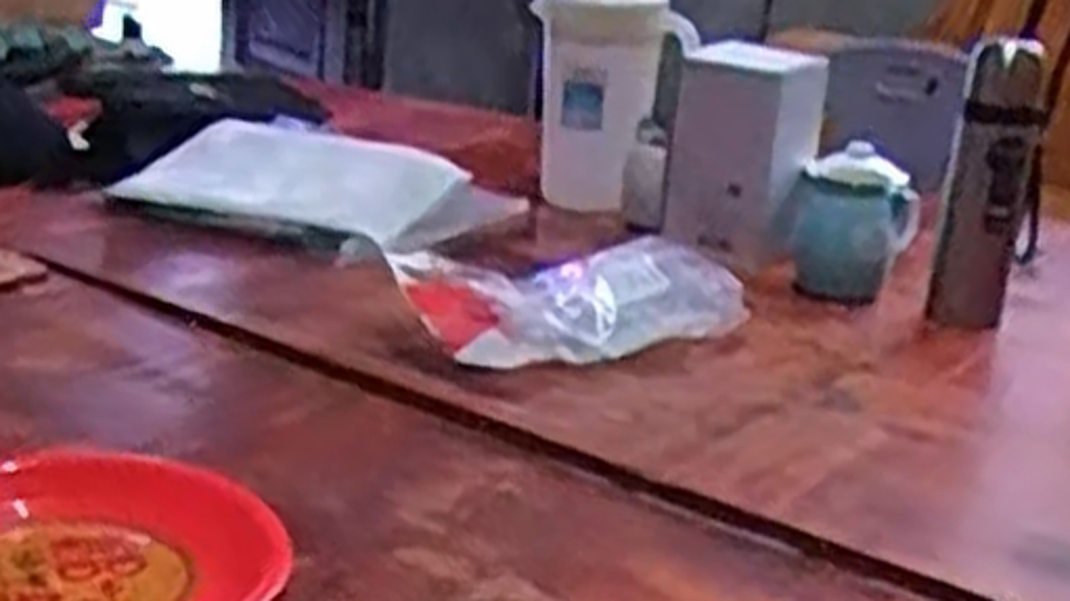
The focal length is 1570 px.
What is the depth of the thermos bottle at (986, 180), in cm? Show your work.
Edges: (1019, 36), (961, 329)
Physical span ~ 26.3 cm
Apparent span = sqrt((1019 - 961)**2 + (329 - 36)**2) = 299 px
Distance = focal length * physical span / apparent span = 1570 * 26.3 / 299 = 138.1 cm
